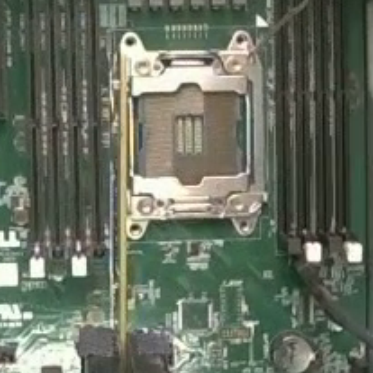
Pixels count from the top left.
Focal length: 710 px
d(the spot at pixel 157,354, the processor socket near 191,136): 22.2 centimetres
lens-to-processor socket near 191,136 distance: 36.1 centimetres
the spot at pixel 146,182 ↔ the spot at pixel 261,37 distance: 9.4 centimetres
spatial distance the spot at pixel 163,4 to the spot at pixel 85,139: 7.7 centimetres
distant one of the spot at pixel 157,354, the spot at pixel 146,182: the spot at pixel 146,182
